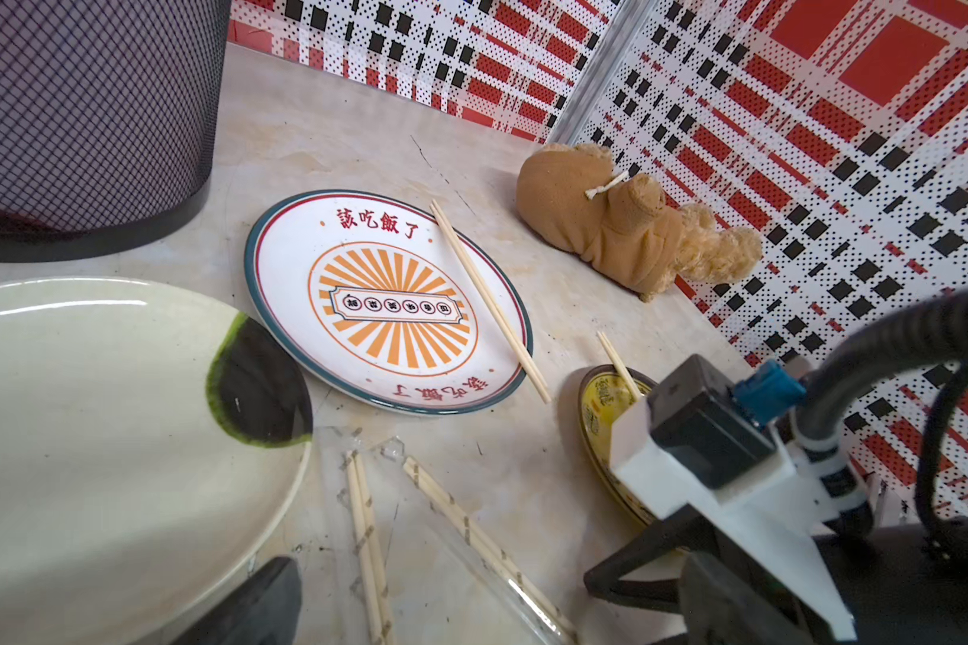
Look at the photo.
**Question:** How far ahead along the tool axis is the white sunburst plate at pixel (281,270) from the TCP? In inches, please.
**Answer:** Approx. 7.1 inches

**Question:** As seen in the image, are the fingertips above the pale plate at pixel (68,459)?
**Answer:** No

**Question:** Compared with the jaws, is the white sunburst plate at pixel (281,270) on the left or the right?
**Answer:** Left

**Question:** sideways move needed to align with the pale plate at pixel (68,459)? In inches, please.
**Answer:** Left 6.3 inches

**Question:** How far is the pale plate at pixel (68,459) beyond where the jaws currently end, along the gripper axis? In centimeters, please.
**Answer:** Approx. 5.5 centimeters

